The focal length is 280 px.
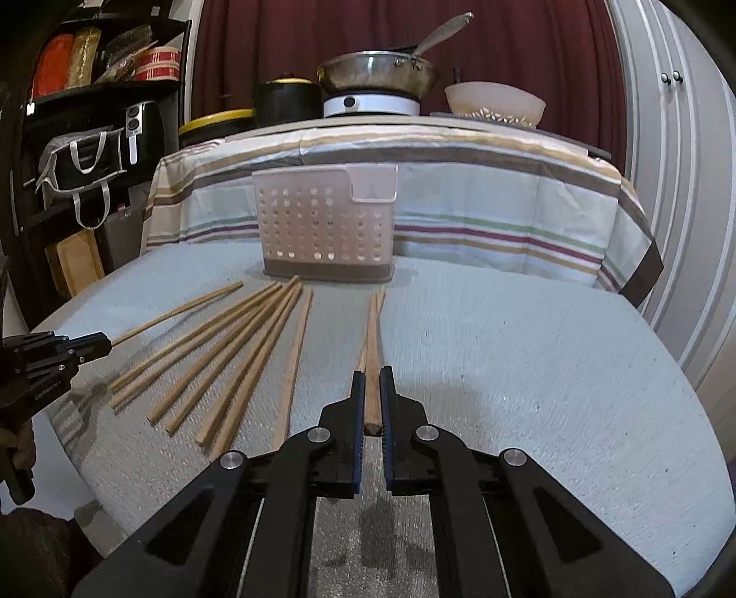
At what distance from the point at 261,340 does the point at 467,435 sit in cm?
19.3

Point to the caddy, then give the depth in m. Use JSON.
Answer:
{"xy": [326, 226], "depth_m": 0.334}

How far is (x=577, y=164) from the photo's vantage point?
34.9cm

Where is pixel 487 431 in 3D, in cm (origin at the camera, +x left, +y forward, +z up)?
(-7.9, 16.8, -8.3)

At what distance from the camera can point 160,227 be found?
0.68m

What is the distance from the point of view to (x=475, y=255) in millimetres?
494

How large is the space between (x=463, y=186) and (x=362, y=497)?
47.6cm

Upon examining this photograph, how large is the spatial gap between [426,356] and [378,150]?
15.51 inches

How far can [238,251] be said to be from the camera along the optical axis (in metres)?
0.47

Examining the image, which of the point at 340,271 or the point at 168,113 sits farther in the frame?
the point at 168,113

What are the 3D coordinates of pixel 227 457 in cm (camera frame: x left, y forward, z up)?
(4.1, 6.4, -4.2)

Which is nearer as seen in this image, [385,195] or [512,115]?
[385,195]

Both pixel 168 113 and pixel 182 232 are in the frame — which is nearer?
pixel 182 232

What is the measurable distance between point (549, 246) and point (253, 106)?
2.841ft

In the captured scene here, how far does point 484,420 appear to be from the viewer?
0.18 m

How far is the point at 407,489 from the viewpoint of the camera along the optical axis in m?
0.07

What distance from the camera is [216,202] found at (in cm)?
60.2

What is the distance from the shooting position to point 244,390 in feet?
0.64
